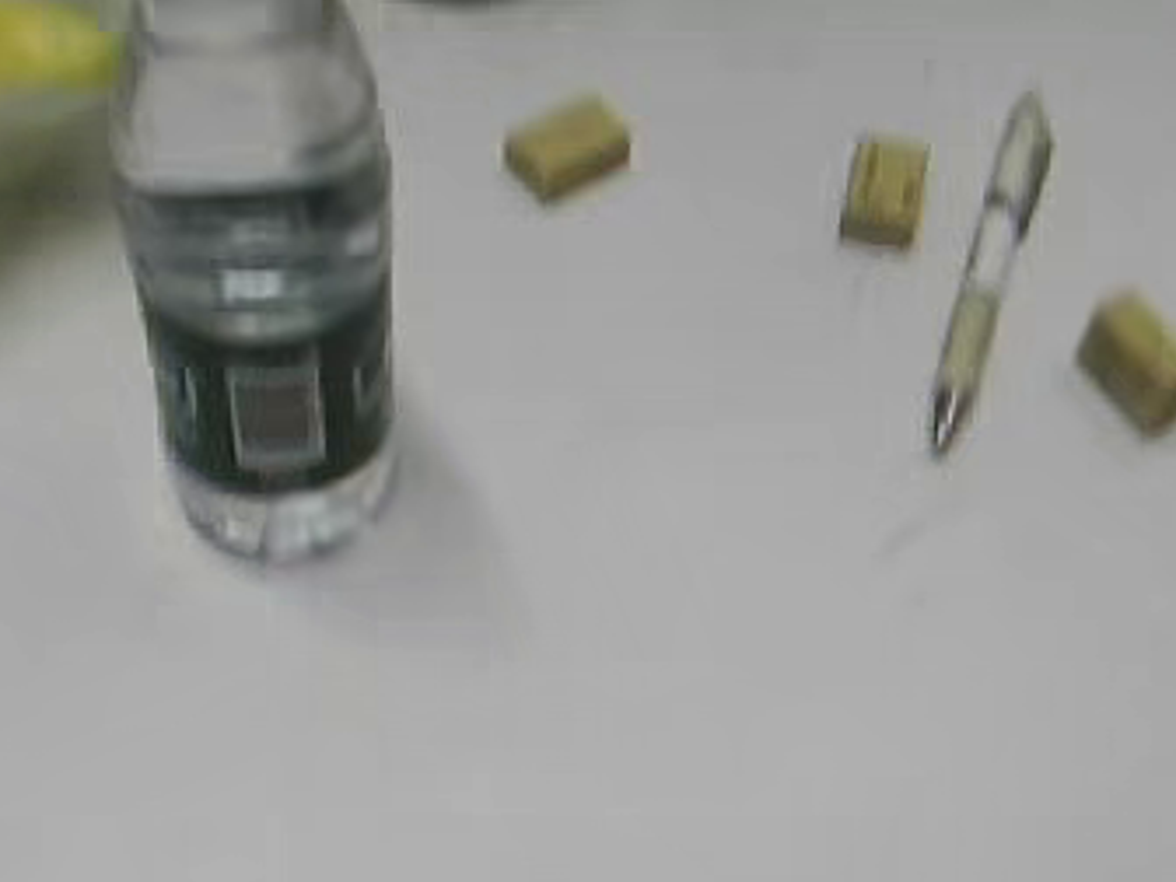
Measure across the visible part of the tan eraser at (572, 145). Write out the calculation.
Actual span ~ 3.5 cm
Edge pixels: (517, 174), (620, 122)
Span in the image = sqrt((620 - 517)**2 + (174 - 122)**2) = 115 px
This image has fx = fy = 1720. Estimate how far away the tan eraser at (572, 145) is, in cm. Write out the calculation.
Distance = focal length * actual span / span in the image = 1720 * 3.5 / 115 = 52.3 cm
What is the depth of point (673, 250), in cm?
49.6
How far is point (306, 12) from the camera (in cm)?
31.6
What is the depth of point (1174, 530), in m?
0.45
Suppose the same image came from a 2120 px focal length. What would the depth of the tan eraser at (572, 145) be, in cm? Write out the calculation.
Distance = focal length * actual span / span in the image = 2120 * 3.5 / 115 = 64.5 cm
